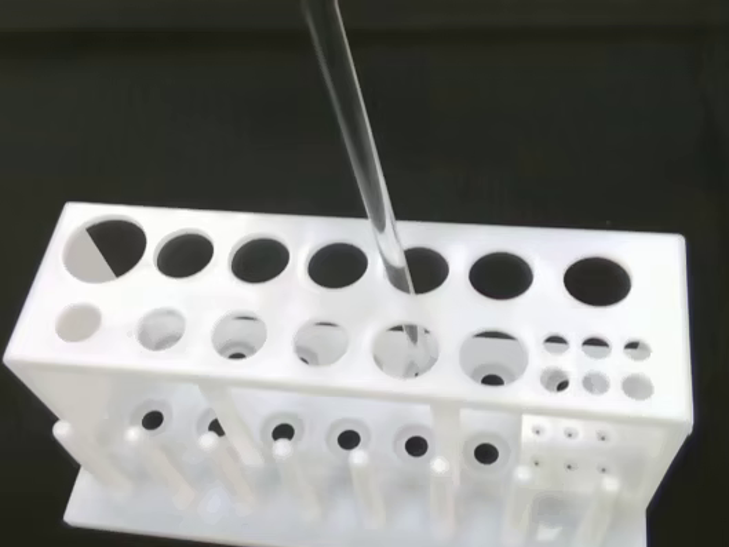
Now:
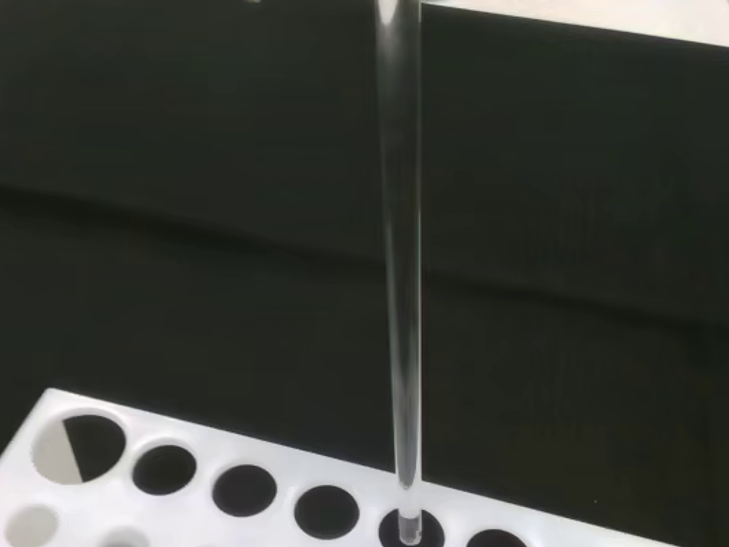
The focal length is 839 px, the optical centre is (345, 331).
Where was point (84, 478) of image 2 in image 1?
[116, 275]
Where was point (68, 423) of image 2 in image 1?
[91, 231]
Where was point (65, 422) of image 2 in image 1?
[88, 230]
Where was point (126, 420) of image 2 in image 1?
[142, 220]
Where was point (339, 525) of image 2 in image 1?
[353, 275]
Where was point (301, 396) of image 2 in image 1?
[312, 178]
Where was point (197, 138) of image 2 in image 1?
out of view
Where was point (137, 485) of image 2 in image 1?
[163, 273]
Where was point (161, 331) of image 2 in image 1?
[168, 142]
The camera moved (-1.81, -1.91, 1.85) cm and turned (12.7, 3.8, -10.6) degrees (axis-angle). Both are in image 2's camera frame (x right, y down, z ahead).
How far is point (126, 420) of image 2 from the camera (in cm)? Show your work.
Same point in image 1: (142, 220)
Lens distortion: small
Corrected for the turn = (142, 220) rotated by (-12.7, -3.8, 10.6) degrees = (91, 365)
Shift in y = 365 - 420 = -55 px
Pixels from centre = 365 - 331 = 34 px
Depth = (focal length * move down - pixels from centre * move ahead) / shift = (839 * (-1.91) - 34 * 1.85) / (-55) = (-1602.49 - 62.9) / (-55) = -1665.39 / (-55) = 30.3 cm
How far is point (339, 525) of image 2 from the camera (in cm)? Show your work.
Same point in image 1: (353, 275)
Lens distortion: small
Corrected for the turn = (353, 275) rotated by (-12.7, -3.8, 10.6) degrees = (290, 458)
Shift in y = 458 - 525 = -67 px
Pixels from centre = 458 - 331 = 127 px
Depth = (focal length * move down - pixels from centre * move ahead) / shift = (839 * (-1.91) - 127 * 1.85) / (-67) = (-1602.49 - 234.95) / (-67) = -1837.44 / (-67) = 27.4 cm
